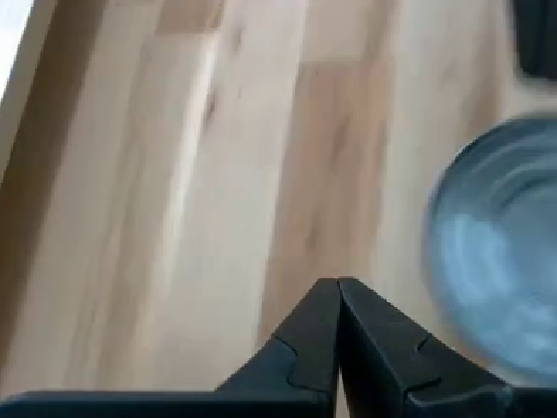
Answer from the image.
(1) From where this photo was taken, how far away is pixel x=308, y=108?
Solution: It's 20.6 centimetres away.
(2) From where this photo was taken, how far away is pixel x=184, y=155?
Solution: It's 22.0 centimetres away.
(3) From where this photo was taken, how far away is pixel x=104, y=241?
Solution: It's 22.0 centimetres away.
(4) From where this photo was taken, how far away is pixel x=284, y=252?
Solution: It's 19.1 centimetres away.
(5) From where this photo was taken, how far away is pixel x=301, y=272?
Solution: It's 18.6 centimetres away.
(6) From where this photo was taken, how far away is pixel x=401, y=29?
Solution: It's 20.2 centimetres away.
